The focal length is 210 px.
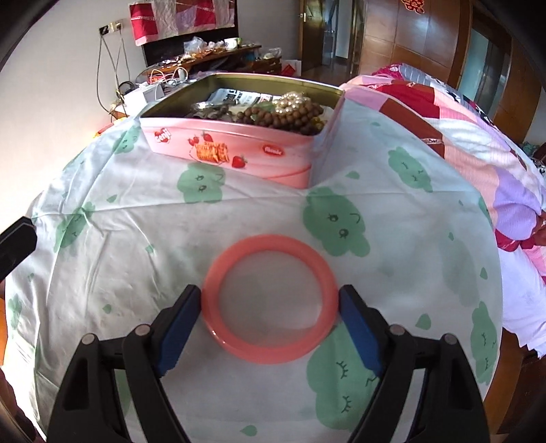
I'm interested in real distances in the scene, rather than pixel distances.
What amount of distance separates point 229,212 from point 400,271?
12.9cm

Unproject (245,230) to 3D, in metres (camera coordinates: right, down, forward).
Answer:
(-0.014, -0.001, 0.144)

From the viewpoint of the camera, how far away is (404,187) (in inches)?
6.27

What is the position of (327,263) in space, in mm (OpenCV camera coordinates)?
(38, 19, 127)

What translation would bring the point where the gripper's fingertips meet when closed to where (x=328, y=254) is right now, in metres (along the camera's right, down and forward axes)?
(0.039, -0.023, 0.001)

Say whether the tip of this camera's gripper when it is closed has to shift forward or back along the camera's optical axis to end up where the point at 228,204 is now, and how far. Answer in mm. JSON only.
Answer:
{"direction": "forward", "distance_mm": 28}

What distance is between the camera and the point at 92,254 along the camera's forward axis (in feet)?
0.434

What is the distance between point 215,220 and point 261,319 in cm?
7.7

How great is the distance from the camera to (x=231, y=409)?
0.080 metres

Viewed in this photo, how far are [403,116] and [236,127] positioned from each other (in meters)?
0.427

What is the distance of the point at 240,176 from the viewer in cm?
17.4

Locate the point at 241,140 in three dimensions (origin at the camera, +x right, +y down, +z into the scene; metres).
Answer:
(-0.019, -0.071, 0.149)

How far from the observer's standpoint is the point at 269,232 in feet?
0.464

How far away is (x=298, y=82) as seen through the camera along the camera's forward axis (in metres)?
0.215

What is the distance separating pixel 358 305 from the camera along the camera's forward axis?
89 mm

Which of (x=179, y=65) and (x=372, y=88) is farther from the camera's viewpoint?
(x=179, y=65)

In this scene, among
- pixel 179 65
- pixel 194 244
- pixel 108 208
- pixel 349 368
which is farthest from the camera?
pixel 179 65

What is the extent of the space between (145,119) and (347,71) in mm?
3955

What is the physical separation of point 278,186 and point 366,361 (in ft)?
0.454

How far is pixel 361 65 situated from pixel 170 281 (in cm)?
324.1

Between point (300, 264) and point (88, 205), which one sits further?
point (88, 205)

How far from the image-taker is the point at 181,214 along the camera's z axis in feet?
0.504

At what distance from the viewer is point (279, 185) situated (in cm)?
16.8

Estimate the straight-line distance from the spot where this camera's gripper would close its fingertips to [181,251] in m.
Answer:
0.064

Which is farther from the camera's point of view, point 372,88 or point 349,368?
point 372,88

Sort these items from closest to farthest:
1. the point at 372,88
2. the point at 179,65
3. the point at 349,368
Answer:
the point at 349,368 < the point at 372,88 < the point at 179,65

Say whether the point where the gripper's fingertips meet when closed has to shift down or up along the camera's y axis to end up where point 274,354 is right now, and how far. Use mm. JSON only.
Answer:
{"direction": "down", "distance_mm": 26}
